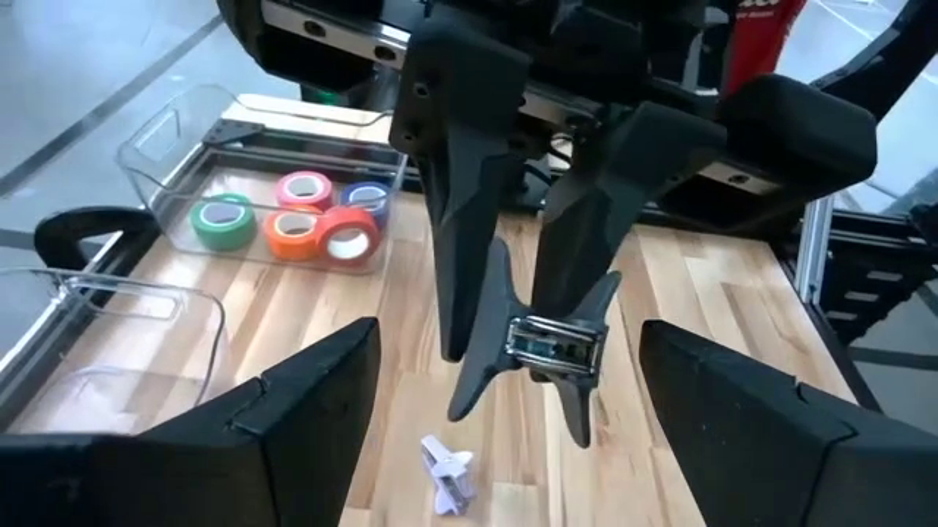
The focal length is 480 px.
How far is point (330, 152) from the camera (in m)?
0.623
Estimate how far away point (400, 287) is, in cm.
49.3
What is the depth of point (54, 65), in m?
2.373
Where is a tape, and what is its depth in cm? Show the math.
Location: (220, 217)
Endpoints: (215, 197), (233, 249)
Size in pixels = sqrt((233 - 215)^2 + (249 - 197)^2) = 55 px
True size: about 6.0 cm
Depth = focal length * true size / size in pixels = 480 * 6.0 / 55 = 52.4 cm
